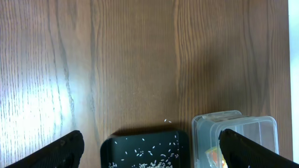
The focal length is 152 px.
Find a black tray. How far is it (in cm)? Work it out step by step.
Location: (145, 149)
Edges: (100, 149), (189, 149)
Span in the image = 189 - 100 = 89 px
True span ≈ 20.9 cm
Depth = focal length * true span / span in the image = 152 * 20.9 / 89 = 35.7 cm
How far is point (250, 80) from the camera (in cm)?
41.4
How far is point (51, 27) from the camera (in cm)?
31.5
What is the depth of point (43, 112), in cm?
31.2
